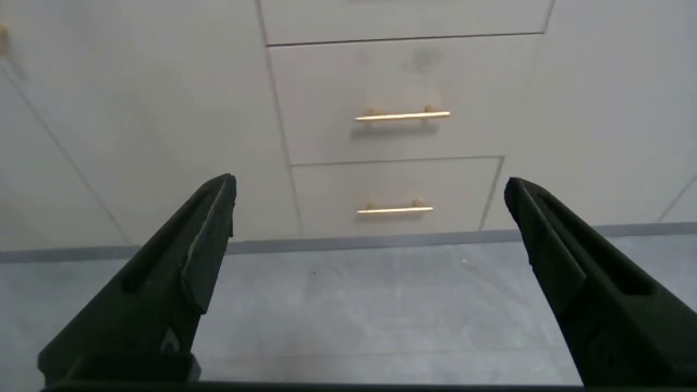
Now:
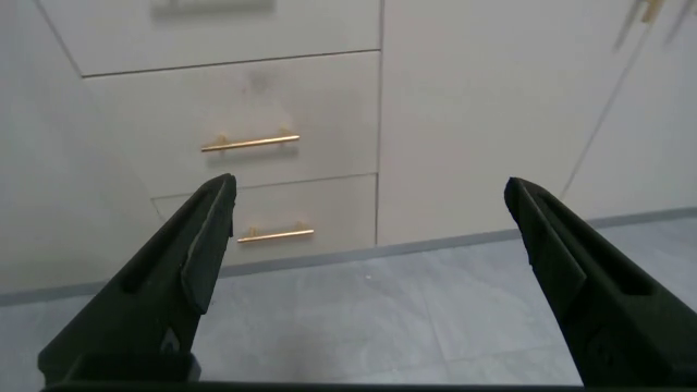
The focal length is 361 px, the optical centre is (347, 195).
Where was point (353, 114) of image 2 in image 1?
[497, 97]
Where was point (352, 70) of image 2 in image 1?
[510, 53]
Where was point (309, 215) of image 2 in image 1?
[424, 194]
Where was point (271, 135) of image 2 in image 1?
[417, 111]
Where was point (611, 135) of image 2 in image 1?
out of view
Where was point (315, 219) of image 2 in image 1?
[428, 198]
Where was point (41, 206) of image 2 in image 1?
[193, 163]
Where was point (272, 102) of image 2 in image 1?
[428, 80]
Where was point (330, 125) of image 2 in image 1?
[473, 106]
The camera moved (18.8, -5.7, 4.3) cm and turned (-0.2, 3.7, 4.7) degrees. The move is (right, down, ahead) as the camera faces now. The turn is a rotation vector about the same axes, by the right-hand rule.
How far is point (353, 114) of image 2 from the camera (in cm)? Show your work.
Same point in image 1: (497, 97)
Lens distortion: small
With the camera's turn undone = (497, 97) rotated by (0.2, -3.7, -4.7) degrees = (462, 87)
Shift in x = 462 − 353 = 109 px
Pixels from centre = 462 − 347 = 115 px
Depth = (focal length × move right − pixels from centre × move ahead) / shift = (361 × 18.8 − 115 × 4.3) / 109 = (6786.8 − 494.5) / 109 = 6292.3 / 109 = 57.7 cm
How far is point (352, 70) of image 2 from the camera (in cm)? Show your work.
Same point in image 1: (510, 53)
Lens distortion: small
With the camera's turn undone = (510, 53) rotated by (0.2, -3.7, -4.7) degrees = (471, 44)
Shift in x = 471 − 352 = 119 px
Pixels from centre = 471 − 347 = 124 px
Depth = (focal length × move right − pixels from centre × move ahead) / shift = (361 × 18.8 − 124 × 4.3) / 119 = (6786.8 − 533.2) / 119 = 6253.6 / 119 = 52.6 cm
